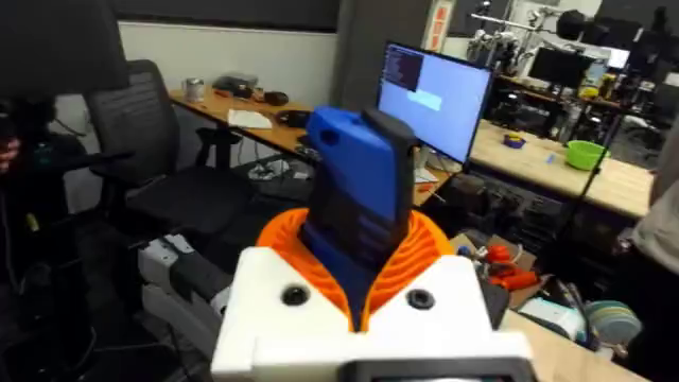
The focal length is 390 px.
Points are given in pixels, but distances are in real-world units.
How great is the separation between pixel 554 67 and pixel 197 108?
13.806ft

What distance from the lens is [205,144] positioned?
81.42 inches

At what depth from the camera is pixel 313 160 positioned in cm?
167.4

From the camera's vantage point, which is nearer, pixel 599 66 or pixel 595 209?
pixel 595 209

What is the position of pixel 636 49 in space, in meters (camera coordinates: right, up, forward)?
(4.334, 2.020, 5.742)

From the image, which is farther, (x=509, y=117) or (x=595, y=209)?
(x=509, y=117)

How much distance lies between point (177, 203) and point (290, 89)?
5.434 ft

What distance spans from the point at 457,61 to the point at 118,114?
142.2 centimetres

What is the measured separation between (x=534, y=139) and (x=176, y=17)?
2.33 metres

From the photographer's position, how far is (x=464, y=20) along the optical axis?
542.2 cm

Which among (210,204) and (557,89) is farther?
(557,89)

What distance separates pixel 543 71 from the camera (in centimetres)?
459.3

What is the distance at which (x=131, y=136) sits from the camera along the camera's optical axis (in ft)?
5.72

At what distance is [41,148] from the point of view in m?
1.10

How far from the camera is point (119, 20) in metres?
1.96

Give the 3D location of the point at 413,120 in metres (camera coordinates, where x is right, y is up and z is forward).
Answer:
(0.289, 0.272, 1.626)

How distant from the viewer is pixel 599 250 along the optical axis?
192.0 cm

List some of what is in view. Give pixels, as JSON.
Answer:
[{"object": "blue screwdriver", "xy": [361, 186]}]
